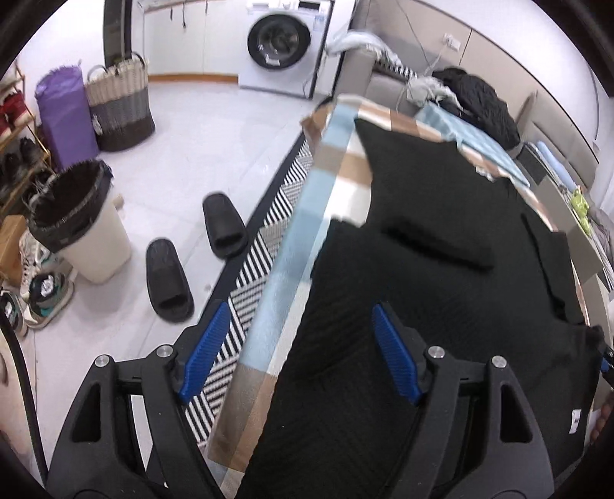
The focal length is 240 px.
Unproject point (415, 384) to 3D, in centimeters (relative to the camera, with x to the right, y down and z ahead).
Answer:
(3.7, 4.5, 6.0)

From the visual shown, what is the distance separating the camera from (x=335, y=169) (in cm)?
27.4

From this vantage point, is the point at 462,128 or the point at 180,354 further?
the point at 462,128

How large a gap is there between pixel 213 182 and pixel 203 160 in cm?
20.8

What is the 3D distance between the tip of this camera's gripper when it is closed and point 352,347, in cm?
4.5

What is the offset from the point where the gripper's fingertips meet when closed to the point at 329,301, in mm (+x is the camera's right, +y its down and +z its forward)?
(19, 3, 19)

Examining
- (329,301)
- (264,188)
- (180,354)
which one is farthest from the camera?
(264,188)

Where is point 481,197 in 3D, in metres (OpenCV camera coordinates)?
(0.281, -0.072, 0.284)

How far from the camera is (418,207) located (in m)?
0.227

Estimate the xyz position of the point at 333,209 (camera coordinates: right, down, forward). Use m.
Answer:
(0.033, -0.034, 0.231)

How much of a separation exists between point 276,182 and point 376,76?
3.934 feet

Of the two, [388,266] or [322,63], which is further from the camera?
[322,63]

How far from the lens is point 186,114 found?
142.5 centimetres

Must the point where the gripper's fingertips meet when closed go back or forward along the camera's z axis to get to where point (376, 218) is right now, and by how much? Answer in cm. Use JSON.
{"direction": "forward", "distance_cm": 8.0}

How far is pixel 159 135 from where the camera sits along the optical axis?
4.004ft

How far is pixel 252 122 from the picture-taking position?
1.438 meters

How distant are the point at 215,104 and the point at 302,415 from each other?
200.8 cm

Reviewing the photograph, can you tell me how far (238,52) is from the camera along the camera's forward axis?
1.684 metres

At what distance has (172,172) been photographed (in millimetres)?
1023

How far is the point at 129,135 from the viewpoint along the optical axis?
1.032 metres

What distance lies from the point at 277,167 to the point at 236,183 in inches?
9.59

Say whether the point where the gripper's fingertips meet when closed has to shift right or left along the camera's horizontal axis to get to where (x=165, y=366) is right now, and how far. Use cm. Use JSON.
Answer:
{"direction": "left", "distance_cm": 4.2}

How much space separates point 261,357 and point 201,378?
0.074m

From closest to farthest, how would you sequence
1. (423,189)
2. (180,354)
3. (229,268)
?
(180,354)
(423,189)
(229,268)

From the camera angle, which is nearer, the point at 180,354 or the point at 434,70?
the point at 180,354

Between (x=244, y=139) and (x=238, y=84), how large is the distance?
3.485 feet

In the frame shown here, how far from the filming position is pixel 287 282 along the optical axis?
17.4 cm
